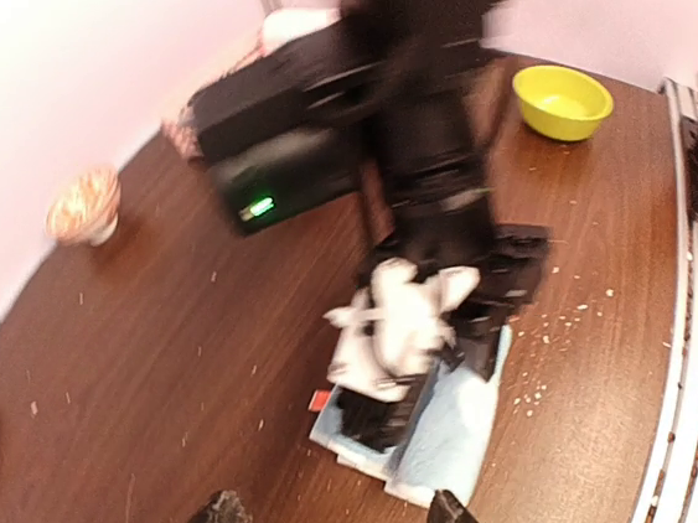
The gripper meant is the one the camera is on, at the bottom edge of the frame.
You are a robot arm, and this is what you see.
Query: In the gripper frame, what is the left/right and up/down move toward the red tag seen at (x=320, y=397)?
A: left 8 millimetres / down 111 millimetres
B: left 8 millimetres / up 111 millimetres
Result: A
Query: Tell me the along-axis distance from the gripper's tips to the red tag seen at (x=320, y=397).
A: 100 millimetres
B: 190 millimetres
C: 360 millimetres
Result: B
